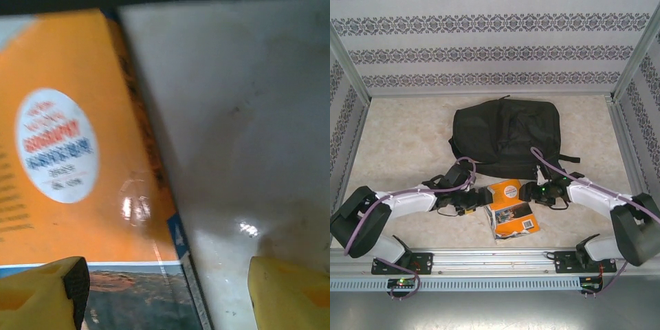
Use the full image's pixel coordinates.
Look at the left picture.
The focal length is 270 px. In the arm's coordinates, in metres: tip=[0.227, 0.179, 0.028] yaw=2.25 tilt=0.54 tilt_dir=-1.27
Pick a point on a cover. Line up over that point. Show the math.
Cover: pixel (85, 172)
Spot straight below the gripper: (182, 254)
Error right in the picture ≈ -0.043 m
Error up in the picture ≈ 0.027 m
Picture right, in the arm's axes = (cos(yaw), sin(yaw)) = (cos(2.25), sin(2.25)) = (-0.628, 0.778)
Picture up, in the arm's axes = (-sin(yaw), cos(yaw)) = (-0.778, -0.628)
Move = error right × picture right + error up × picture up = -0.043 × (-0.628, 0.778) + 0.027 × (-0.778, -0.628) = (0.006, -0.050) m
New position = tip + move = (0.227, 0.179) + (0.006, -0.050) = (0.233, 0.129) m
Distance to move = √(0.006² + (-0.050)²) = 0.050 m
Lined up to begin with (within 0.02 m)? 0.050 ≥ 0.02, so no
